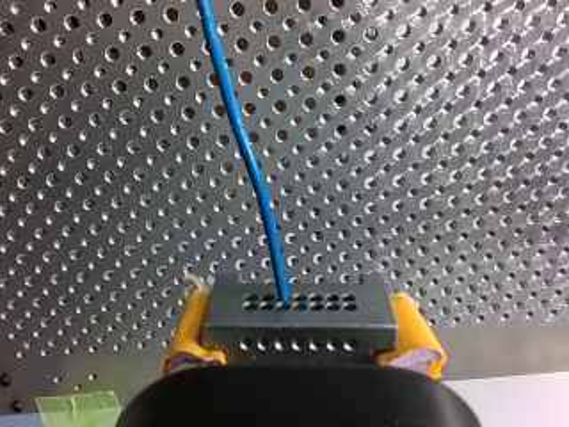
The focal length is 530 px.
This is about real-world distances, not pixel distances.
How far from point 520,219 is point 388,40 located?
168 millimetres

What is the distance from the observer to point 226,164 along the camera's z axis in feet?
1.235

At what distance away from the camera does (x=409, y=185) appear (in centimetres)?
38.1

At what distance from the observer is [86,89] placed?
350 mm

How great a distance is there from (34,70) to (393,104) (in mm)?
229

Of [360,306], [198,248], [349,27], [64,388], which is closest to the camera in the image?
[360,306]

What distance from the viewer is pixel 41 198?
0.381 metres

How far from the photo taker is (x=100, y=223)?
0.390 meters

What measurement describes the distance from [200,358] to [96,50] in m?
0.278

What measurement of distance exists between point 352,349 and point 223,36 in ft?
0.867

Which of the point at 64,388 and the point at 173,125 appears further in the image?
the point at 64,388

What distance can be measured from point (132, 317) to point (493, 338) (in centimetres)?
29.9

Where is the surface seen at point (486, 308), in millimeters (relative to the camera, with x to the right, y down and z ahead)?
(165, 78, 433)

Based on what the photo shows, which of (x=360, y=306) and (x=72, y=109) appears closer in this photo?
(x=360, y=306)

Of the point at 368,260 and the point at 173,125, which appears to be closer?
the point at 173,125

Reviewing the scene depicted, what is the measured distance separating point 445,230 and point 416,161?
6.2 centimetres

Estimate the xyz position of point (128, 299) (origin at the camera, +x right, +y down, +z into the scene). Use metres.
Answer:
(-0.122, 0.068, 0.421)

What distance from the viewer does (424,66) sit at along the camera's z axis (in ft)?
1.129

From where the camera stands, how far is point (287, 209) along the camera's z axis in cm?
38.8

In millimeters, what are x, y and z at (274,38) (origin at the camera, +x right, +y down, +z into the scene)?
(-6, -109, 337)

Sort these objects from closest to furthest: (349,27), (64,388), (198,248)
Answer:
(349,27), (198,248), (64,388)

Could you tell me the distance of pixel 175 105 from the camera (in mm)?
352

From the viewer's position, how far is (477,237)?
1.318ft
